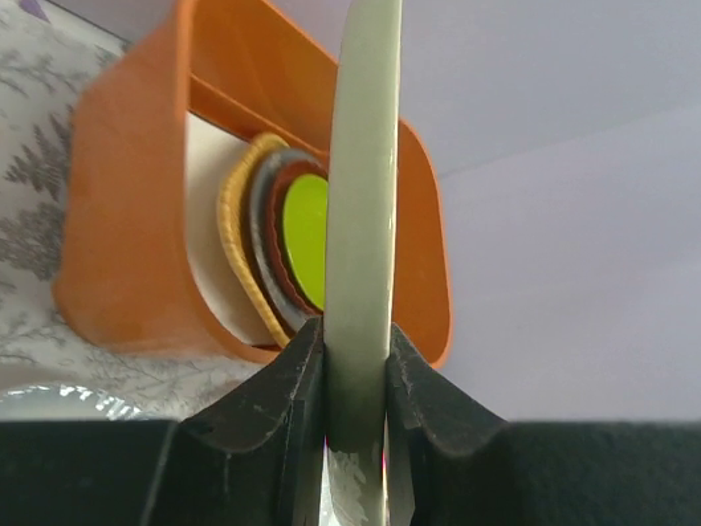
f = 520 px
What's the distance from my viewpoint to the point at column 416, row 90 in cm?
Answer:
approximately 66.1 centimetres
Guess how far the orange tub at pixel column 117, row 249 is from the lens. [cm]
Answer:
approximately 32.2 centimetres
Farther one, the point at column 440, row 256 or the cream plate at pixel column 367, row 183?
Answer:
the point at column 440, row 256
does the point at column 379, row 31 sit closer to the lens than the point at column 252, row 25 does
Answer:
yes
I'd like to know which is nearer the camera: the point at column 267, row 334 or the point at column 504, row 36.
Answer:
the point at column 267, row 334
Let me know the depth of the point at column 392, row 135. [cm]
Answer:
approximately 11.7 centimetres
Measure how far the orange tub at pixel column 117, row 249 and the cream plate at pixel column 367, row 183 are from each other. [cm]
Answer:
approximately 25.4 centimetres
